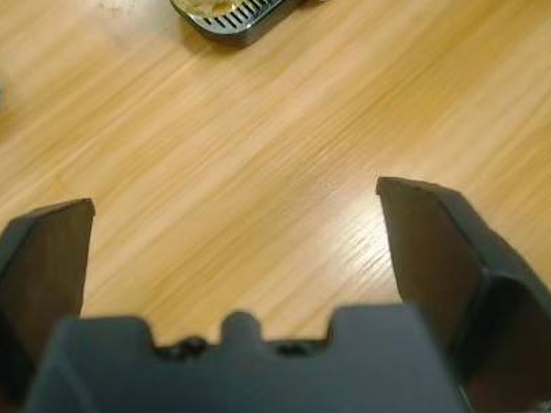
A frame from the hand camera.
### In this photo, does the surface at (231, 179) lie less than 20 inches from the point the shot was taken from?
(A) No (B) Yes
B

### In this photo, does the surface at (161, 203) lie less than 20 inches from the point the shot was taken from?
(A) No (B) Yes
B

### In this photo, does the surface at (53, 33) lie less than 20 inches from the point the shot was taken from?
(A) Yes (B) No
A

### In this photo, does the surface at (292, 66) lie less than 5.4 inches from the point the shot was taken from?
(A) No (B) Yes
A

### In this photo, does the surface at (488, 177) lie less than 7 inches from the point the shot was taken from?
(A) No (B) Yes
A

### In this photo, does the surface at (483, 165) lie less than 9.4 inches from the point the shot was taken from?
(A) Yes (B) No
B

